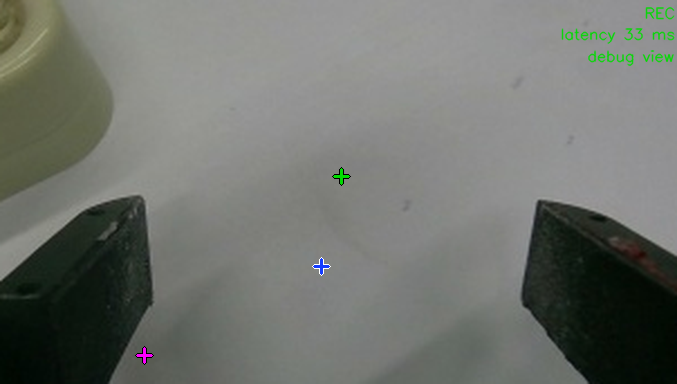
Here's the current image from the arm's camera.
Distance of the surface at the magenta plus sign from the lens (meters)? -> about 0.101 m
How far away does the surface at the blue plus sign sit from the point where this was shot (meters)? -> about 0.115 m
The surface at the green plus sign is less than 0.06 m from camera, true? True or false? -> false
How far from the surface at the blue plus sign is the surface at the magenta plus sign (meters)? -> about 0.044 m
